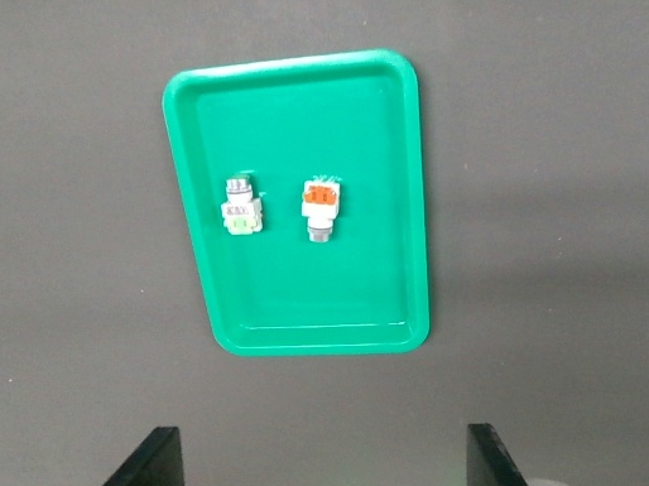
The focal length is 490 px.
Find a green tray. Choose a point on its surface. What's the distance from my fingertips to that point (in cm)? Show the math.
Where the fingertips would meet: at (326, 457), depth ≈ 16.4 cm
Green tray: at (284, 123), depth ≈ 52.7 cm
Ahead = object depth - fingertip depth = 52.7 - 16.4 = 36.3 cm
Right of the fingertips ≈ -6.8 cm
Down from the fingertips ≈ -22.4 cm
Distance = sqrt(ahead^2 + right^2 + down^2) = sqrt(36.3^2 + (-6.8)^2 + (-22.4)^2) = 43.2 cm
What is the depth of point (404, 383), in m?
0.629
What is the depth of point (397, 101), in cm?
49.4
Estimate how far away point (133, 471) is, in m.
0.123
